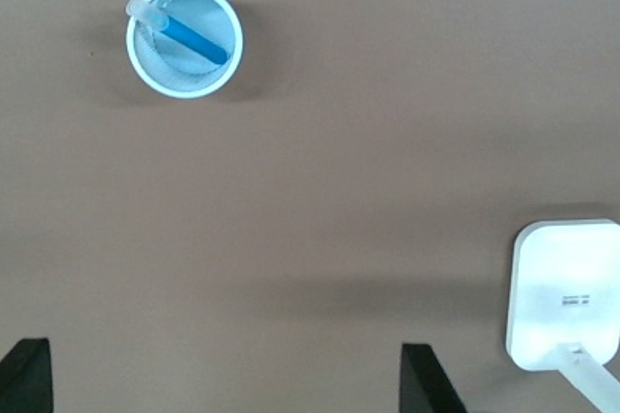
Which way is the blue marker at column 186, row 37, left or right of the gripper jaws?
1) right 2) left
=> 2)
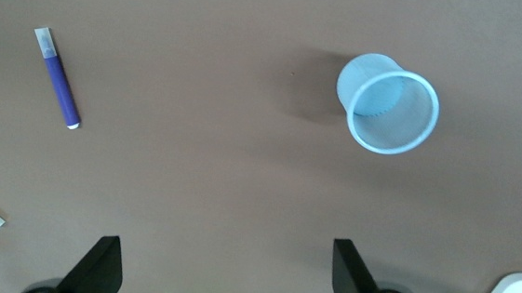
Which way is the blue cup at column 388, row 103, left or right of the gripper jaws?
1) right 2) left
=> 1)
